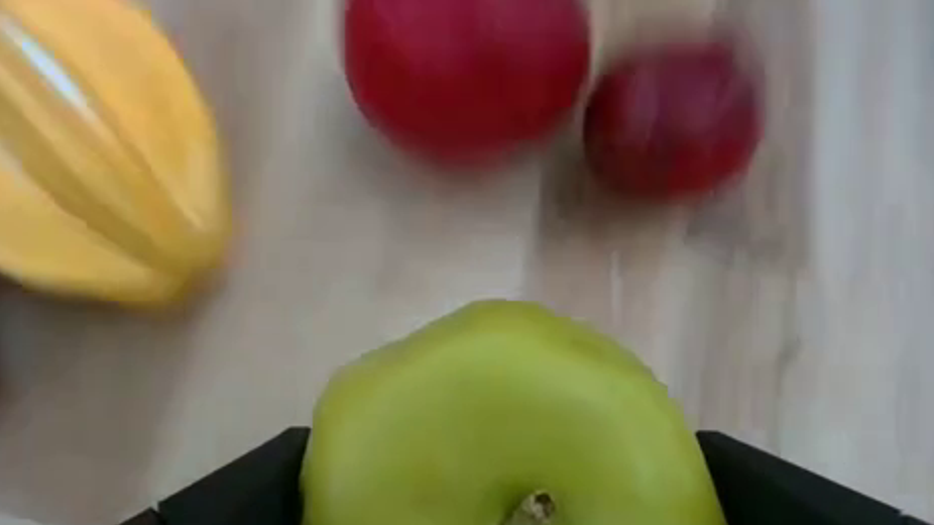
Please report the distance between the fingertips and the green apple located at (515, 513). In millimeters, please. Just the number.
24
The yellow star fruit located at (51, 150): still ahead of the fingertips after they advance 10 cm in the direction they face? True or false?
False.
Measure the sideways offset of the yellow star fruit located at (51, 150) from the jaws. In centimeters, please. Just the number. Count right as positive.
-10.4
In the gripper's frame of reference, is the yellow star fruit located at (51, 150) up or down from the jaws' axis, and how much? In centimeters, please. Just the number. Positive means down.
-4.5
